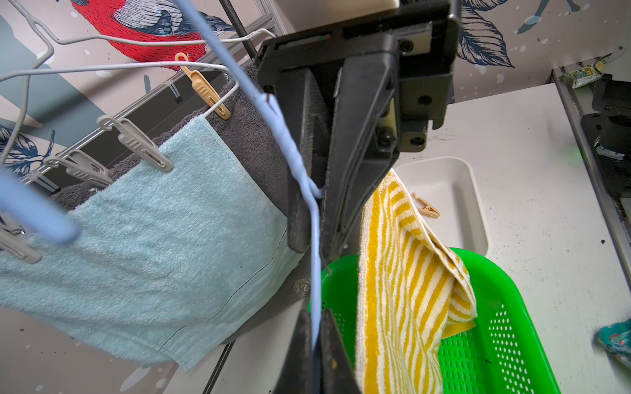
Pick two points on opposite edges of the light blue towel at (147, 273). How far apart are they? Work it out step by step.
Actual size ≈ 30.5 cm
Edges: (64, 331), (264, 194)
Apparent size = √((264 − 64)² + (331 − 194)²) = 242 px
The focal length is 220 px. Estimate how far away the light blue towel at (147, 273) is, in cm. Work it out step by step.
Depth = focal length × actual size / apparent size = 220 × 30.5 / 242 = 27.7 cm
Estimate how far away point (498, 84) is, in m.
0.64
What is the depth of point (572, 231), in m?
0.34
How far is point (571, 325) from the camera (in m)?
0.28
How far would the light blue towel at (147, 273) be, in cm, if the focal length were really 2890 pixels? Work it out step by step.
Depth = focal length × actual size / apparent size = 2890 × 30.5 / 242 = 364.2 cm
